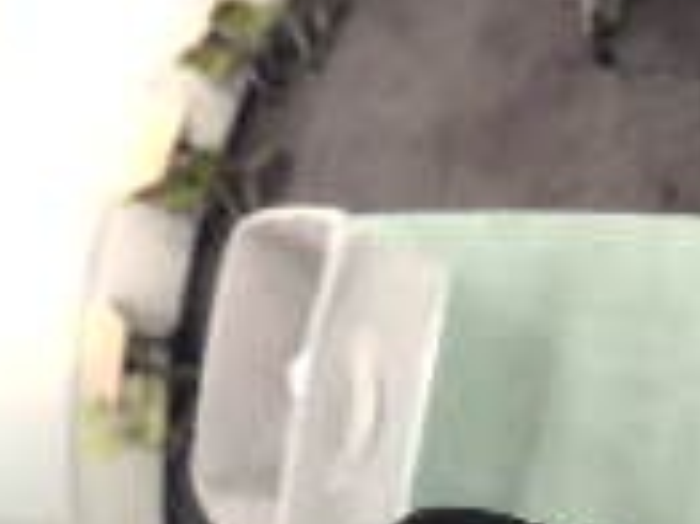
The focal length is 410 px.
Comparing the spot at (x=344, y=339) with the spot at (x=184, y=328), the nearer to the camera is the spot at (x=344, y=339).
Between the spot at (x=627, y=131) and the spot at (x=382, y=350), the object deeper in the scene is the spot at (x=627, y=131).
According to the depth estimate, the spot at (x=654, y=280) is 282 millimeters from the camera.
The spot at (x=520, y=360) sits 356 millimeters from the camera.
